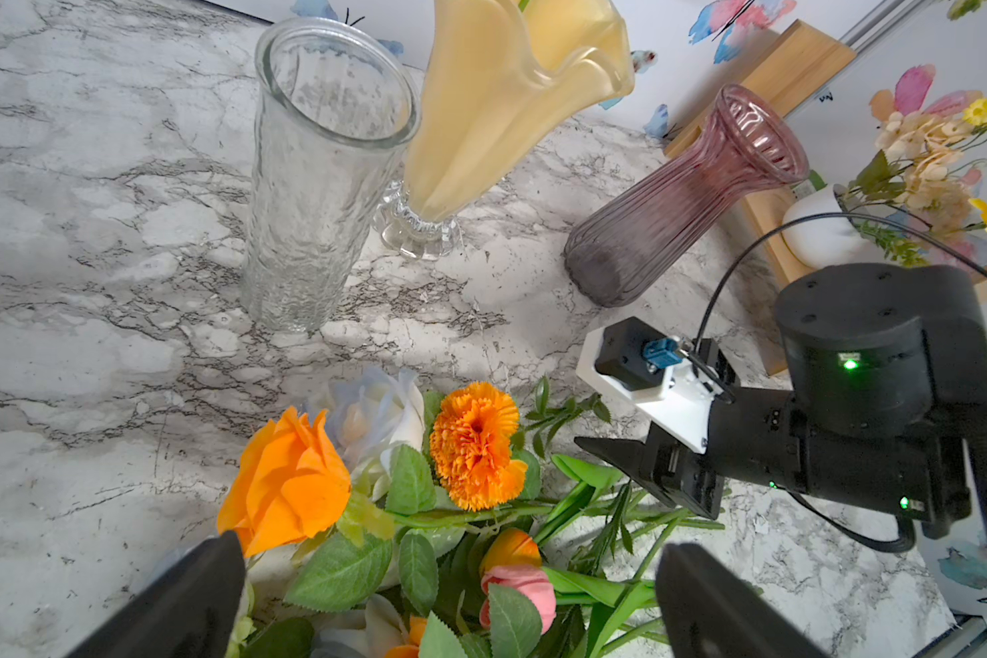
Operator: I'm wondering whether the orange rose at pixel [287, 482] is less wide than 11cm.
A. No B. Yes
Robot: B. Yes
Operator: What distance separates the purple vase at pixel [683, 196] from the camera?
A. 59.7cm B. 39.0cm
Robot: B. 39.0cm
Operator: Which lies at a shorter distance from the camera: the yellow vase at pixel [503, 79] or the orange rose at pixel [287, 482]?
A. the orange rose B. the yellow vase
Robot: A. the orange rose
